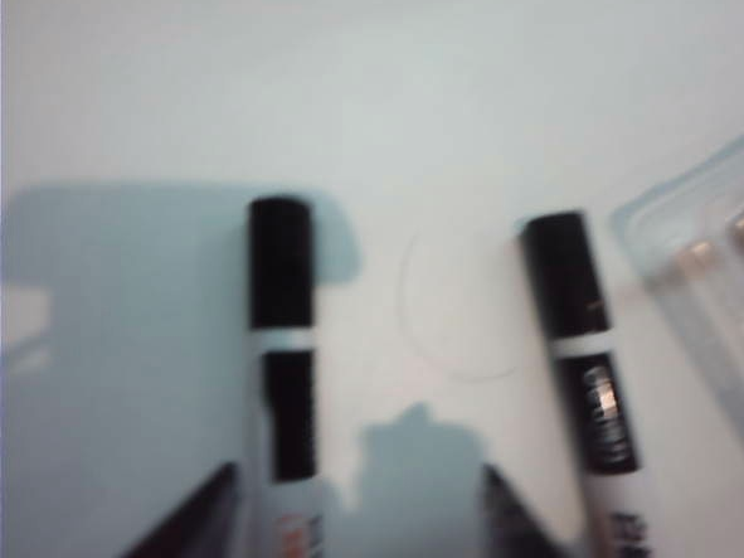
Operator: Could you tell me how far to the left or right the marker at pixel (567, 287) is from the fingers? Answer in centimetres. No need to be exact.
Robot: 5 cm right.
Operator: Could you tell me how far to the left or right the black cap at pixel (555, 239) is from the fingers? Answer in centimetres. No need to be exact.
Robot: 4 cm right.
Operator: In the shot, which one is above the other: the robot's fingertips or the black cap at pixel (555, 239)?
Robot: In the shot, the black cap at pixel (555, 239) is above the robot's fingertips.
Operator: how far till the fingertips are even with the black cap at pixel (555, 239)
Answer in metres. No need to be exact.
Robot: That'd be 0.06 m.
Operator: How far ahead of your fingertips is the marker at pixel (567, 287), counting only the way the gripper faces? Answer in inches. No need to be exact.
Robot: Around 2 in forward.
